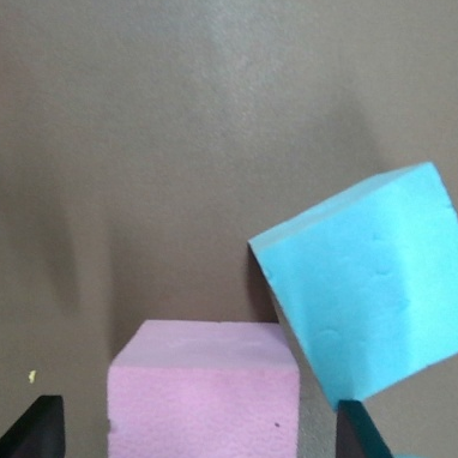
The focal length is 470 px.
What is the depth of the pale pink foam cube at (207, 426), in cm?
14.5
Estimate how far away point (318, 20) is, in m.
0.193
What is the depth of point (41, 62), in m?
0.194
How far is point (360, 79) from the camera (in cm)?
19.5
